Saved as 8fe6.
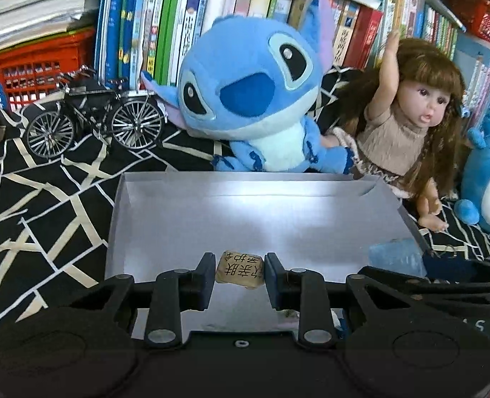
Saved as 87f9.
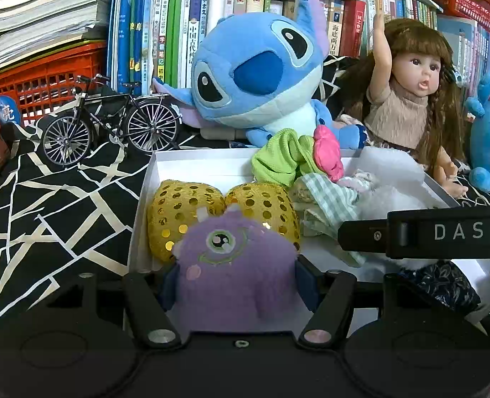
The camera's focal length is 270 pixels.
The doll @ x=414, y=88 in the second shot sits two hundred sixty-eight millimetres from the camera.
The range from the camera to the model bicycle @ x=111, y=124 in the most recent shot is two hundred ninety-two millimetres.
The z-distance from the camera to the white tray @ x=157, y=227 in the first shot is two hundred twenty-seven millimetres.
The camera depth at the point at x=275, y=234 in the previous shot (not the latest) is two hundred forty-nine millimetres.
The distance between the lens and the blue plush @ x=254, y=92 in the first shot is two hundred eleven millimetres.
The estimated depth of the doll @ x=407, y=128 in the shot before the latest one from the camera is two hundred eighty-four millimetres.
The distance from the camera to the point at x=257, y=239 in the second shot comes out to one hundred thirty-one millimetres.
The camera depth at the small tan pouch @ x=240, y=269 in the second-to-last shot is one hundred thirty-nine millimetres.
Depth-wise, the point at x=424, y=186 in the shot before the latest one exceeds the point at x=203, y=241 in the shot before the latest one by eighty-five millimetres.
